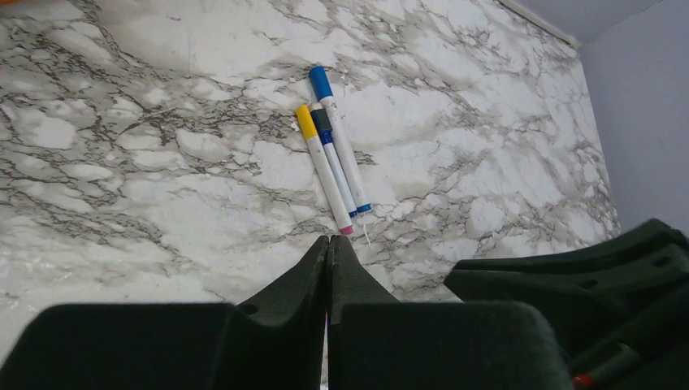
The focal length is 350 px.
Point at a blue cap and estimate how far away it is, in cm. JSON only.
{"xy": [317, 73], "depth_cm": 33.2}
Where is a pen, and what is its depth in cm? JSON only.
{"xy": [343, 221], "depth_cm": 31.3}
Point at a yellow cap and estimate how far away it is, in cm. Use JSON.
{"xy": [305, 119], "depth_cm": 31.7}
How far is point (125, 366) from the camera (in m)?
0.03
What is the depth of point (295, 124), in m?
0.32
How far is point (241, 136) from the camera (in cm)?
29.0
